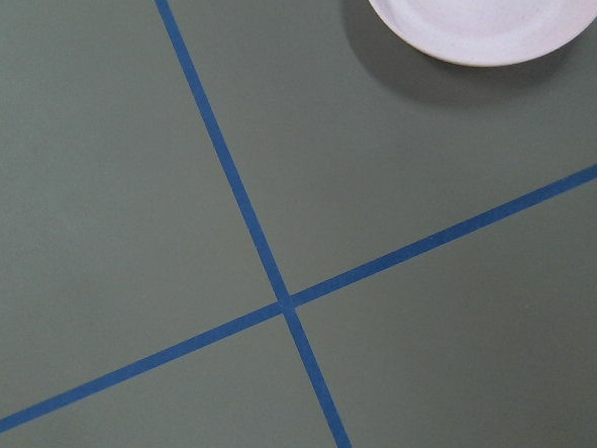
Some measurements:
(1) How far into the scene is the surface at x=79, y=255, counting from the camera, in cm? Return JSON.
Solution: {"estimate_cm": 38.7}
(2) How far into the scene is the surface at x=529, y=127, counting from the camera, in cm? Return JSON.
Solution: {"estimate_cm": 37.2}
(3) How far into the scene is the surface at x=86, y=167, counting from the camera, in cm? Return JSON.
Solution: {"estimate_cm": 39.5}
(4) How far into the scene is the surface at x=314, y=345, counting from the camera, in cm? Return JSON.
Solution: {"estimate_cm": 36.5}
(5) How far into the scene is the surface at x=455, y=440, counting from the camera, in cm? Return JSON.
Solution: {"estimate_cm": 34.9}
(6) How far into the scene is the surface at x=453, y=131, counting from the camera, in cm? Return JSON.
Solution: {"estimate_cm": 37.6}
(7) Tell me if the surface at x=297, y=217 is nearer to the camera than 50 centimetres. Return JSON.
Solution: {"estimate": true}
